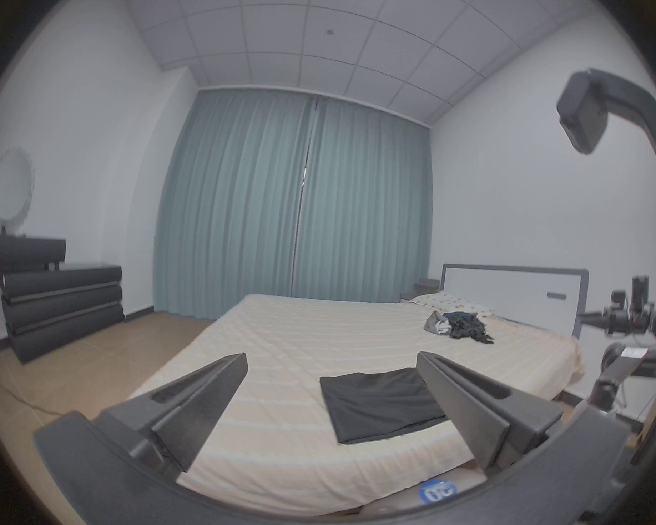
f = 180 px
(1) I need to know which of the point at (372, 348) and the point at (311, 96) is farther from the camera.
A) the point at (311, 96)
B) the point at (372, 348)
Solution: A
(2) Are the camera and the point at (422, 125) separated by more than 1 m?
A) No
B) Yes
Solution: B
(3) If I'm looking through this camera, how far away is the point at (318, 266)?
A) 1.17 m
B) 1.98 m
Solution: B
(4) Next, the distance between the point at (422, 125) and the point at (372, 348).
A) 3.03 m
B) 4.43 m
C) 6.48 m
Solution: A
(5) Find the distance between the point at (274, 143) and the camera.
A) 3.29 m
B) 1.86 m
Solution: B
